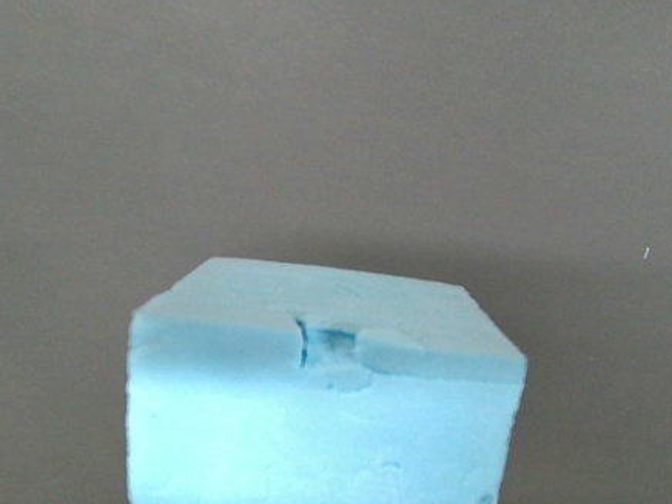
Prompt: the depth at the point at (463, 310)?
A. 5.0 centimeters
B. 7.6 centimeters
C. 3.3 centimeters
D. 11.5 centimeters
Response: D

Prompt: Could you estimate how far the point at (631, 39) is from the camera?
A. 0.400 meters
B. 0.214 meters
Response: A

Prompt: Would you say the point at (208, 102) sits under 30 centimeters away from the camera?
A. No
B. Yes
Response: A

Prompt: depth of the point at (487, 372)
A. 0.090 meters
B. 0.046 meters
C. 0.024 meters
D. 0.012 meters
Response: A

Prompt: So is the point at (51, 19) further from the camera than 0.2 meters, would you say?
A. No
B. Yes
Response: B

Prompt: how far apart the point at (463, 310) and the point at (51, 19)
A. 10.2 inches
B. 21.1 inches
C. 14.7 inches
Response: C

